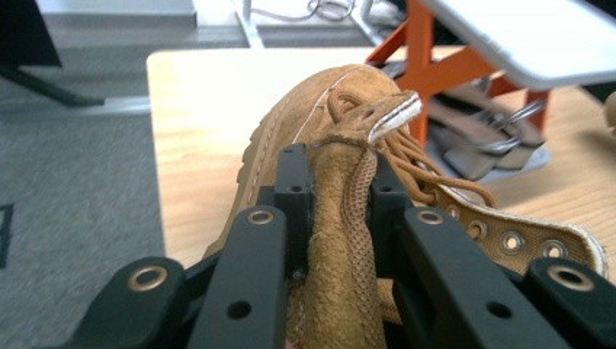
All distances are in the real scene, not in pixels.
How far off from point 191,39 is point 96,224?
3.348ft

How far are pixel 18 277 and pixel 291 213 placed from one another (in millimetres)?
1024

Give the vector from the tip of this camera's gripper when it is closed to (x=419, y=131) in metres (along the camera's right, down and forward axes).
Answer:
(0.120, -0.052, 0.256)

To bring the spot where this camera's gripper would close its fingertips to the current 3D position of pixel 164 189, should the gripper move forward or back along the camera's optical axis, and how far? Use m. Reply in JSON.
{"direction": "forward", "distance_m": 0.203}

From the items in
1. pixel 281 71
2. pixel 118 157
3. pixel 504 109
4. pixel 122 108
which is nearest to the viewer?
pixel 504 109

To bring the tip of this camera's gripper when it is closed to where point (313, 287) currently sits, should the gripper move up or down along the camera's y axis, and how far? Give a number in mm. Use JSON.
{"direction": "down", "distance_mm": 27}

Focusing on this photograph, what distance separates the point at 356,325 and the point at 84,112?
4.402ft

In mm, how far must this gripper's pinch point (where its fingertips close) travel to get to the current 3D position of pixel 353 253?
35

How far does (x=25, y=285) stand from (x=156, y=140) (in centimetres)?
74.0

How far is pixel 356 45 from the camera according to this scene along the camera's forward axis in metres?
1.831

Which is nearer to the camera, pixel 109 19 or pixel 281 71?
pixel 281 71

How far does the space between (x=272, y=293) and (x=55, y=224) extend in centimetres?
107.7

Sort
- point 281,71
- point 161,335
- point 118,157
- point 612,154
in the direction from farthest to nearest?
point 118,157 → point 612,154 → point 281,71 → point 161,335

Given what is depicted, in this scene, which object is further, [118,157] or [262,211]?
[118,157]

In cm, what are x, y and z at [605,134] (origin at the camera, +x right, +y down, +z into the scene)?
(52.6, -7.1, 55.3)

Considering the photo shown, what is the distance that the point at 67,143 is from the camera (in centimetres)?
102.8

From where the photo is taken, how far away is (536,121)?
461mm

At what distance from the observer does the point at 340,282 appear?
3.11 inches

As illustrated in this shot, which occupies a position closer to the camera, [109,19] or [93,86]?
[93,86]

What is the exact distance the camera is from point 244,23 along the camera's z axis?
65.35 inches

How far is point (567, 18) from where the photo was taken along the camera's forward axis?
352 mm

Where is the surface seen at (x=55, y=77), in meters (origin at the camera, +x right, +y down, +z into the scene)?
(-0.968, -0.372, 1.202)

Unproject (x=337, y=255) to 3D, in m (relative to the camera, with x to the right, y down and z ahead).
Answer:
(0.008, 0.021, 0.082)

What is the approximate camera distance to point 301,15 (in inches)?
75.72

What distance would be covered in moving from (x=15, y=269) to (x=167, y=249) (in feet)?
2.655

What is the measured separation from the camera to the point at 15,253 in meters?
0.805

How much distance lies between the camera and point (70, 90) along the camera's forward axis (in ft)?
3.856
